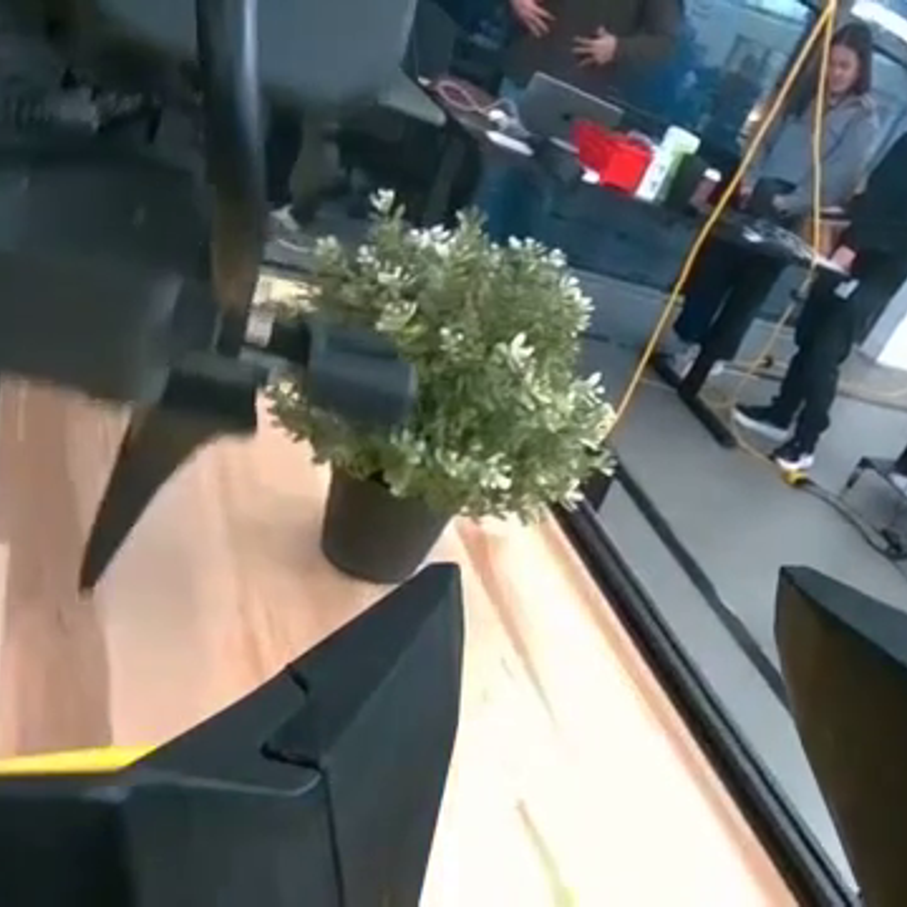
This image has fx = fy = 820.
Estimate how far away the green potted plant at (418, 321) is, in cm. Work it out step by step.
Physical span ≈ 17.6 cm
Edge pixels: (374, 199), (489, 514)
Span in the image = √((489 − 374)² + (514 − 199)²) = 335 px
Distance from the camera = focal length × physical span ÷ span in the image = 820 × 17.6 ÷ 335 = 43.1 cm
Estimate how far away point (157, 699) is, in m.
0.375
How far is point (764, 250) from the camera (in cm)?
277.4
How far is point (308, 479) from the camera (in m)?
0.560
